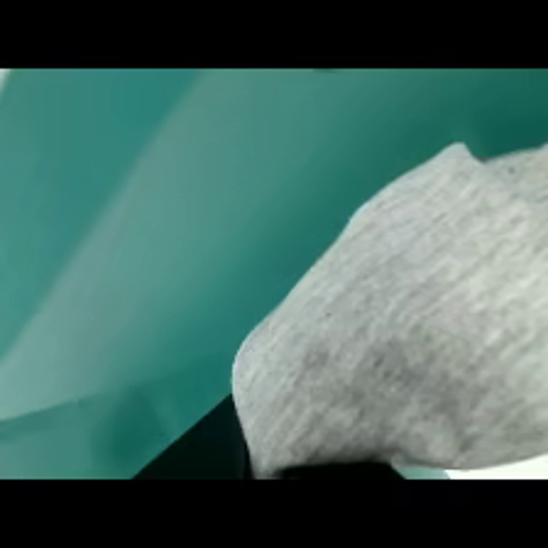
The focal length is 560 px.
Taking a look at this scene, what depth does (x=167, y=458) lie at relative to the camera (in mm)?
116

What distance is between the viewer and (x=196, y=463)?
11.3 centimetres
